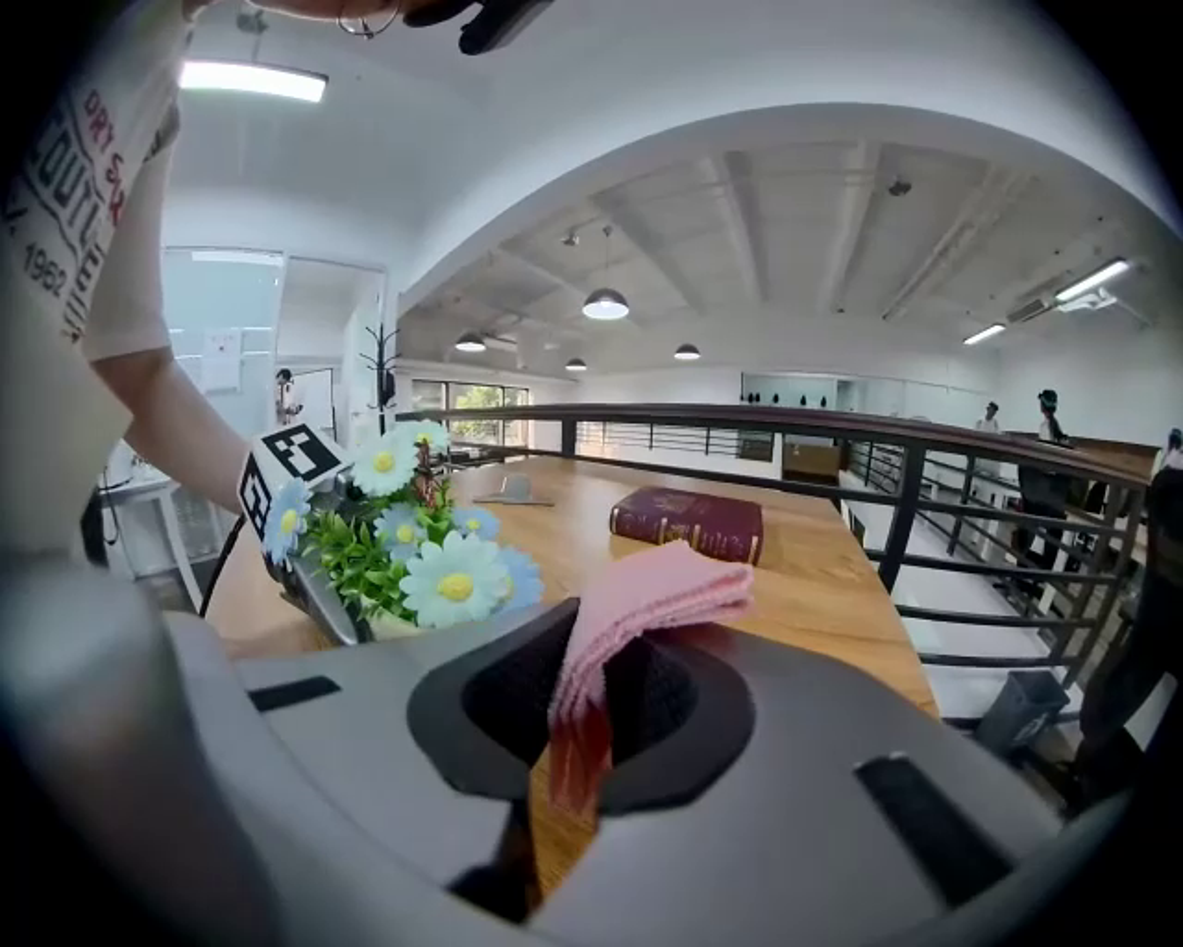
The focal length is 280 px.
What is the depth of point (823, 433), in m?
0.666
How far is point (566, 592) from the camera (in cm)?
28.6
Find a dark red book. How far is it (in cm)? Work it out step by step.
Position in the image: (688, 520)
Edges: (612, 510), (763, 535)
Apparent size = sqrt((763 - 612)**2 + (535 - 510)**2) = 153 px
Real size ~ 22.2 cm
Distance = focal length * real size / apparent size = 280 * 22.2 / 153 = 40.6 cm
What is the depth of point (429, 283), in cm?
188.7
